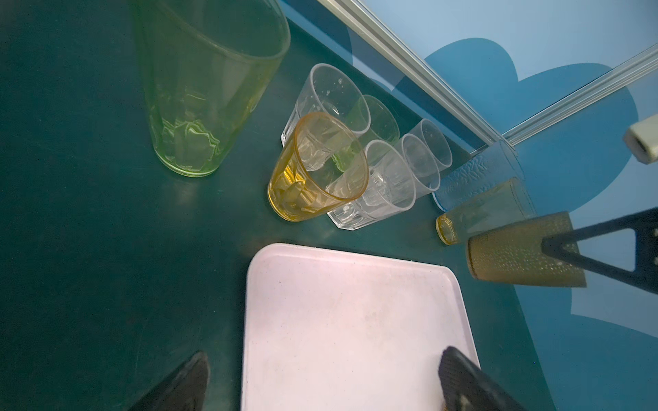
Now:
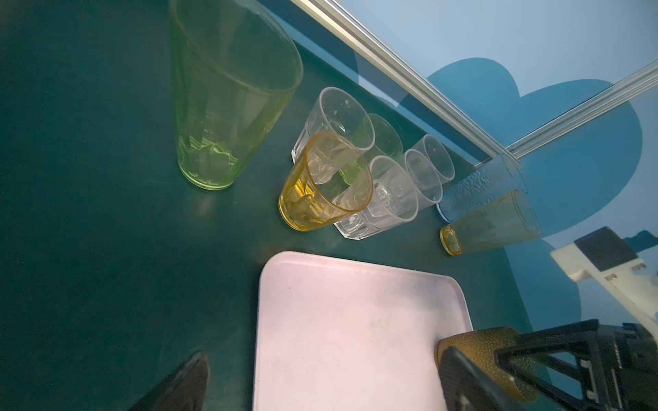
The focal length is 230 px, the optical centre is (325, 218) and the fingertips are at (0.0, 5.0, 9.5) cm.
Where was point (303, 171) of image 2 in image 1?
[293, 156]
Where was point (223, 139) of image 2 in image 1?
[200, 117]
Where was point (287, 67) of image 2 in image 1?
[272, 33]
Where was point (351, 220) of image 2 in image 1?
[345, 209]
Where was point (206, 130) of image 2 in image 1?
[179, 106]
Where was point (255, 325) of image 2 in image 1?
[242, 323]
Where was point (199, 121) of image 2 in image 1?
[171, 96]
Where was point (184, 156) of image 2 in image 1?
[157, 137]
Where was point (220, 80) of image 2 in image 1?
[192, 43]
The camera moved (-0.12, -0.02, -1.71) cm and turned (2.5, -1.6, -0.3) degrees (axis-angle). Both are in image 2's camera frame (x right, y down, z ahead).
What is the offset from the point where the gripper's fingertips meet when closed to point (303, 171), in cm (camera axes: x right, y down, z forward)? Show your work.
In image 1: (293, 156)
Lens distortion: small
Corrected for the turn = (293, 156) rotated by (-2.5, 1.6, 0.3) degrees = (300, 167)
Disparity in y = 167 - 171 = -4 px, too small to triangulate
Depth by eye ≈ 20.9 cm
Right of the camera ≈ -1.9 cm
Down from the camera ≈ -4.0 cm
From the fingertips = (right, down, depth) - fingertips = (-1.9, -4.0, 20.9) - (0.0, 5.0, 9.5) = (-1.9, -9.0, 11.4) cm
Would closing now pinch that exact spot? no
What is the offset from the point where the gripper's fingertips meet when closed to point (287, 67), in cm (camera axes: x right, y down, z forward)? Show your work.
In image 1: (272, 33)
Lens distortion: small
Corrected for the turn = (272, 33) rotated by (-2.5, 1.6, 0.3) degrees = (281, 50)
Disparity in y = 50 - 67 = -17 px
Pixels from centre = 50 - 218 = -168 px
Depth = (focal length · move down - pixels from centre · move ahead) / disparity = (230 · (-0.02) - (-168) · (-1.71)) / (-17) = (-4.6 - 287.28) / (-17) = -291.88 / (-17) = 17.2 cm
Right of the camera ≈ -2.8 cm
Down from the camera ≈ -10.6 cm
From the fingertips = (right, down, depth) - fingertips = (-2.8, -10.6, 17.2) - (0.0, 5.0, 9.5) = (-2.8, -15.6, 7.7) cm
Would closing now pinch that exact spot? no
